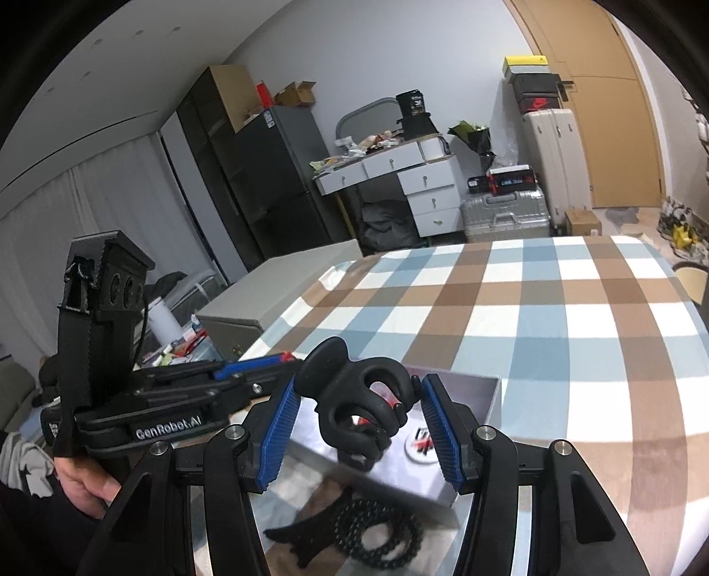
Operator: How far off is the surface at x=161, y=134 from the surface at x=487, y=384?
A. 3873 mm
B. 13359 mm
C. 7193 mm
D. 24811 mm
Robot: A.
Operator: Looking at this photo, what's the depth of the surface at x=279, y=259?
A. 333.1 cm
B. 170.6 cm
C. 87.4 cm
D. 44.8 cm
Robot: C.
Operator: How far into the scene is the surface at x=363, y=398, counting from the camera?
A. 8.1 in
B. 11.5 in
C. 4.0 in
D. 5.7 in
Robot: C.
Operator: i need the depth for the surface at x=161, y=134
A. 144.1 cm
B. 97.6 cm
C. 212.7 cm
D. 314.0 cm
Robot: C.
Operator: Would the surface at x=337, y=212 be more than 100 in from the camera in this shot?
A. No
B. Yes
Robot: A.
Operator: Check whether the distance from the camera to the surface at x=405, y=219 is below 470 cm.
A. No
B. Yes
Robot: B.
